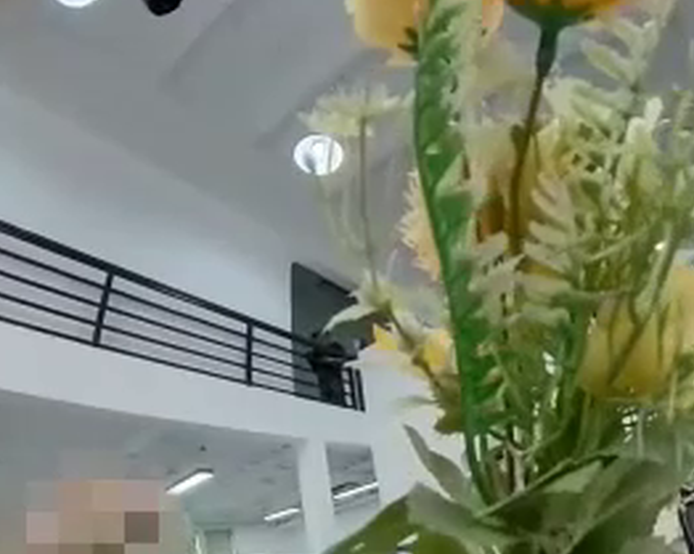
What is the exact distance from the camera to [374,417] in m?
4.310

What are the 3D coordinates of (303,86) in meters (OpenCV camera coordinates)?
(-0.530, -1.912, 4.397)

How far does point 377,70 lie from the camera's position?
4233mm

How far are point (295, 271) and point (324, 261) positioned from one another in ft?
1.813

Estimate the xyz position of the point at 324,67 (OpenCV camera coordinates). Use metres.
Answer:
(-0.335, -2.056, 4.247)

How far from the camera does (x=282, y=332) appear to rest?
4542mm

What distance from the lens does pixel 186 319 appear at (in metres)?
4.016

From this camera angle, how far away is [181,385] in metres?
3.521

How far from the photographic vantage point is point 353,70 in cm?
425.3

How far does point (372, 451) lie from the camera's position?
167.08 inches

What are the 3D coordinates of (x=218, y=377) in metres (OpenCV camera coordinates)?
(-1.164, 0.825, 3.763)

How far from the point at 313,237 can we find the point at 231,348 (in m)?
1.983

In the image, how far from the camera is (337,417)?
13.897 ft

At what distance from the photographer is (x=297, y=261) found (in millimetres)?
5634
